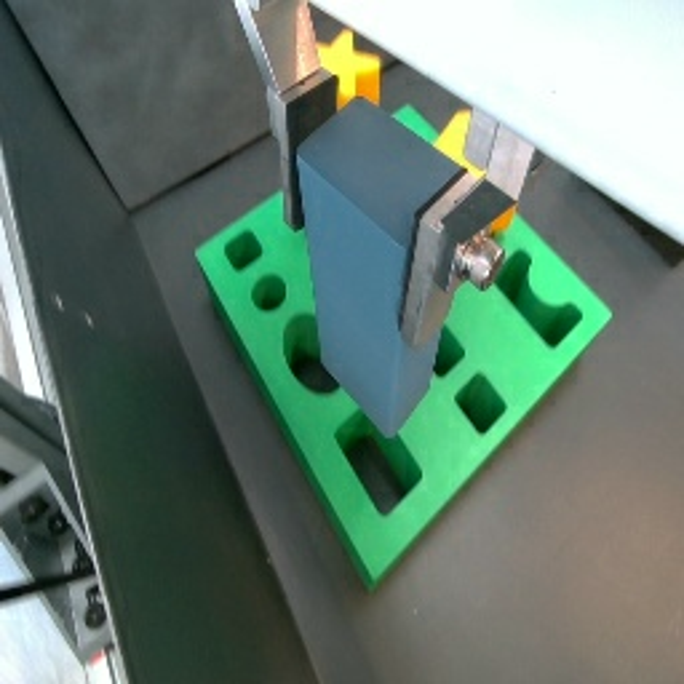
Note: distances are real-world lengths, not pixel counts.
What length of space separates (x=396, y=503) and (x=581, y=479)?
139 mm

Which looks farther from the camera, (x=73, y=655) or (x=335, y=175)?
(x=73, y=655)

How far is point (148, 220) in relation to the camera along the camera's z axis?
0.416 m

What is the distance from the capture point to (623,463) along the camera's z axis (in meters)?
0.314

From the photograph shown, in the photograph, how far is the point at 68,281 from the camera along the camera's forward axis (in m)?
0.240

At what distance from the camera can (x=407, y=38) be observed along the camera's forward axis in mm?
78

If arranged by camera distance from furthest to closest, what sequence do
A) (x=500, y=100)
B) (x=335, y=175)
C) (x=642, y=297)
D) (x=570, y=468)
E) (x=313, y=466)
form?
(x=642, y=297) → (x=570, y=468) → (x=313, y=466) → (x=335, y=175) → (x=500, y=100)

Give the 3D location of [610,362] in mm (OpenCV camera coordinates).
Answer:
(232, 11, 347)

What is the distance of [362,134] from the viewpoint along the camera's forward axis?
14.7 cm

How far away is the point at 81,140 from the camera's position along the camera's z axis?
39.1 cm

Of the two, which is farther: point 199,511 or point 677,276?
point 677,276

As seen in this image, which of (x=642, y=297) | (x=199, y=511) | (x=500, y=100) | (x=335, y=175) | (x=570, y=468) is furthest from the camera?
(x=642, y=297)

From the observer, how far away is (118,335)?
0.869 ft

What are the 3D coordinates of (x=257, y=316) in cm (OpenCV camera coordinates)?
(-5.6, -1.6, 31.0)

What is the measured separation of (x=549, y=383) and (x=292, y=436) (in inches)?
6.98

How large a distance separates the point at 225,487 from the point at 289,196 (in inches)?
7.29

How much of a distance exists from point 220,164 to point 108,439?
306 millimetres

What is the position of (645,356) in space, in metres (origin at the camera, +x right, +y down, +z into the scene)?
(0.262, 0.007, 0.348)

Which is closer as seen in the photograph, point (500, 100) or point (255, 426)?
point (500, 100)

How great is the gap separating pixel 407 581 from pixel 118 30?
436 millimetres

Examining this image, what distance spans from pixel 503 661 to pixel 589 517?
0.102m

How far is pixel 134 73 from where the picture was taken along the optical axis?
39.7cm

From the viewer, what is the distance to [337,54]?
0.266m
